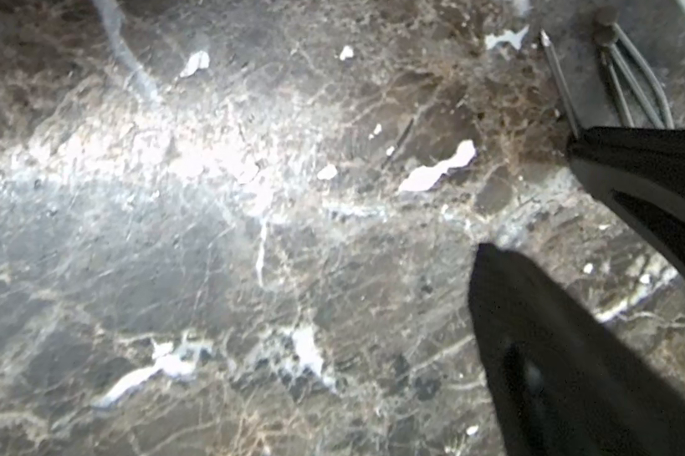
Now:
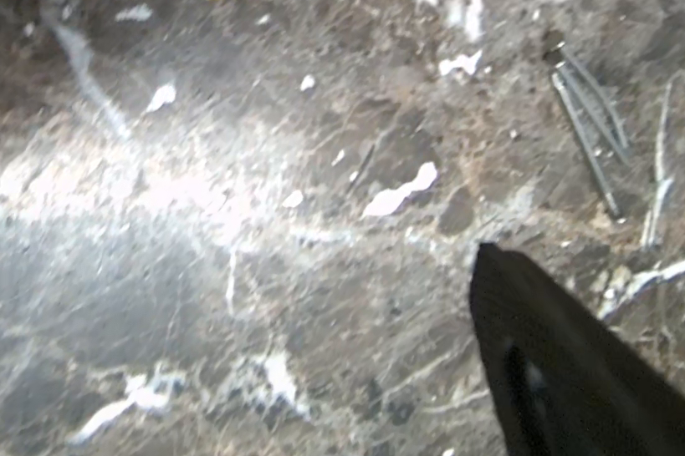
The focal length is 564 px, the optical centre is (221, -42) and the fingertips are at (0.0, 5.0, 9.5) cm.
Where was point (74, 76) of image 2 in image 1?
[106, 38]
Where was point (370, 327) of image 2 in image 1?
[400, 303]
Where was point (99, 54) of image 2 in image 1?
[132, 16]
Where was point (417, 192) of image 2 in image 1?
[455, 169]
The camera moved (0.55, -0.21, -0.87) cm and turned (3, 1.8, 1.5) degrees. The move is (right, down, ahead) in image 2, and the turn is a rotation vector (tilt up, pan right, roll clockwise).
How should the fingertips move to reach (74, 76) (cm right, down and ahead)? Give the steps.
Match in image 1: (106, 38)
Lens distortion: small
Without the rotation = (106, 38) rotated by (-3, -1.8, -1.5) degrees = (89, 72)
Disparity in x = 89 - 74 = 15 px
Pixels from centre = 89 - 221 = -132 px
Depth = (focal length * move right - pixels from centre * move ahead) / disparity = (564 * 0.55 - (-132) * (-0.87)) / 15 = (310.2 - 114.84) / 15 = 195.36 / 15 = 13.0 cm
Right of the camera = (x - centre x) * depth / focal length = (74 - 221) * 13.0 / 564 = -3.4 cm
Down from the camera = (y - centre y) * depth / focal length = (76 - (-42)) * 13.0 / 564 = 2.7 cm
Offset = (right, down, depth) - fingertips = (-3.4, 2.7, 13.0) - (0.0, 5.0, 9.5) = (-3.4, -2.3, 3.5) cm
Is that point where the fingertips would close? no
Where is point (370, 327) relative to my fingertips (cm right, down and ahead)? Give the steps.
Match in image 1: (400, 303)
Lens distortion: small
Without the rotation = (400, 303) rotated by (-3, -1.8, -1.5) degrees = (396, 336)
Disparity in x = 396 - 370 = 26 px
Pixels from centre = 396 - 221 = 175 px
Depth = (focal length * move right - pixels from centre * move ahead) / disparity = (564 * 0.55 - 175 * (-0.87)) / 26 = (310.2 - (-152.25)) / 26 = 462.45 / 26 = 17.8 cm
Right of the camera ~ 4.7 cm
Down from the camera ~ 11.0 cm
Offset = (right, down, depth) - fingertips = (4.7, 11.0, 17.8) - (0.0, 5.0, 9.5) = (4.7, 6.0, 8.3) cm
Is that point where the fingertips would close? no
